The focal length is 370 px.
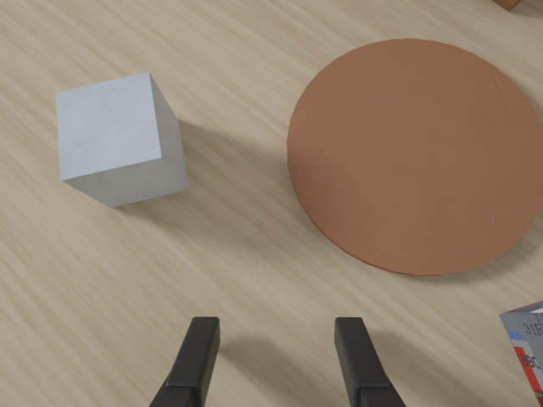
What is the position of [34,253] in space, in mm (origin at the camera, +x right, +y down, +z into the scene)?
(-86, 18, 136)

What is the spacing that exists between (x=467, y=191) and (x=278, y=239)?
0.067 m

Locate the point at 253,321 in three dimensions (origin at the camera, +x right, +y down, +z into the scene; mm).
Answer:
(-6, 40, 125)

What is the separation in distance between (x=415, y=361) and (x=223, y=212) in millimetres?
81

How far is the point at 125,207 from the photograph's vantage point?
0.455ft

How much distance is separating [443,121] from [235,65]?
0.275 feet

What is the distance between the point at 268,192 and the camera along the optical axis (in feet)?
0.450

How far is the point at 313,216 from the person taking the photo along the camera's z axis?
0.129 meters

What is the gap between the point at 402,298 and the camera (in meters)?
0.124

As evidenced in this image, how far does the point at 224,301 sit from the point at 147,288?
0.091 ft

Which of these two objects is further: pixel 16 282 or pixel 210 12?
pixel 210 12

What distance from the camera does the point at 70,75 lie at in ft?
0.512

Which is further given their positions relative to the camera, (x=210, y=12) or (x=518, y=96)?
(x=210, y=12)

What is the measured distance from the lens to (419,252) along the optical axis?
124 mm

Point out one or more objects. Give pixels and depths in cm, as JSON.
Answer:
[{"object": "coaster", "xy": [417, 157], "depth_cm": 13.3}, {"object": "block", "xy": [120, 141], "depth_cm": 11.2}]

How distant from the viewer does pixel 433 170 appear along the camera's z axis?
13.2cm

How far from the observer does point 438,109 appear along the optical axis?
0.452ft
